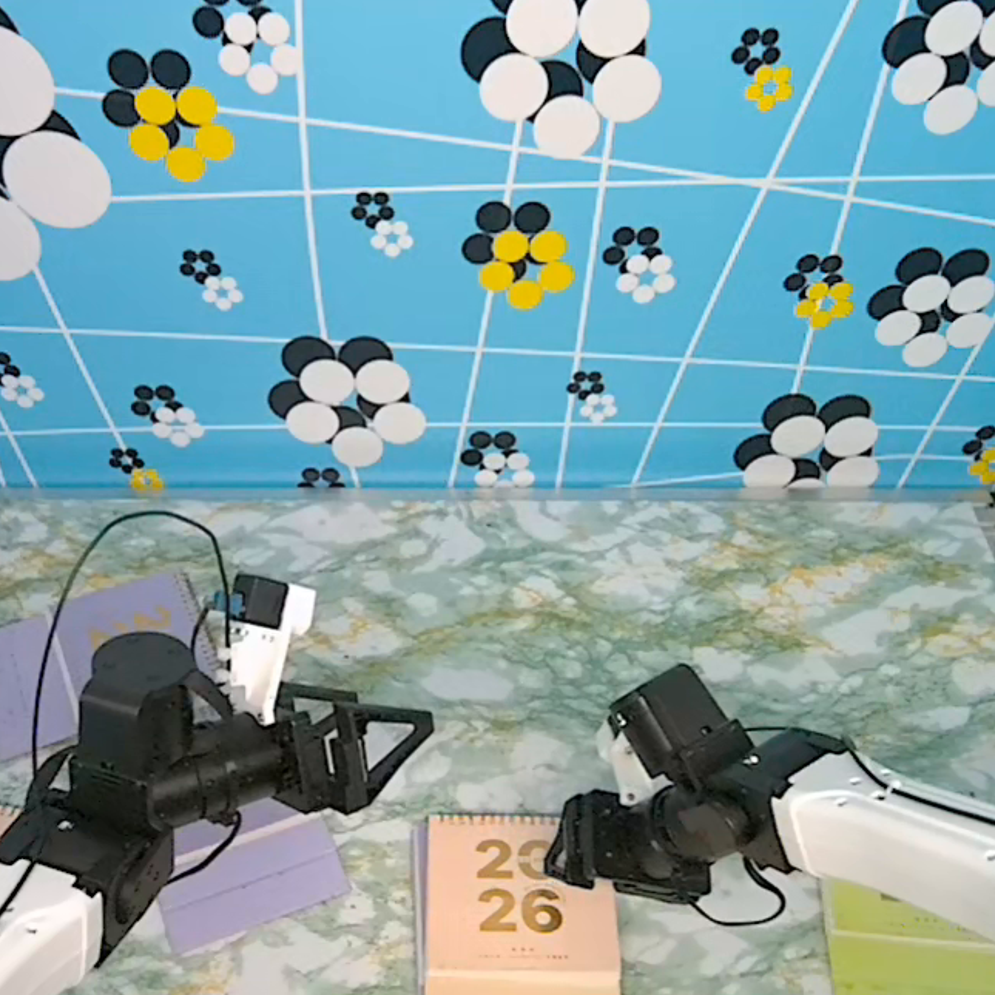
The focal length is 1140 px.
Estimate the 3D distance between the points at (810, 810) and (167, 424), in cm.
80.5
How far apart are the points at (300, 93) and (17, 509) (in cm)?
54.3
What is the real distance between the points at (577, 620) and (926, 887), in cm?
57.1
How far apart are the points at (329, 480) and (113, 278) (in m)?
0.319
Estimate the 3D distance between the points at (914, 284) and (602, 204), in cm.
31.6
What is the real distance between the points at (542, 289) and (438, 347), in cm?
11.8
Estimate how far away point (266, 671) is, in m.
0.713
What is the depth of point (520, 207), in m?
1.014
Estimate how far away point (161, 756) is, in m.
0.651
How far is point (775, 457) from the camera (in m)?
1.242
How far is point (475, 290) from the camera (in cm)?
108.9
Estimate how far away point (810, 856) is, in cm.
64.0
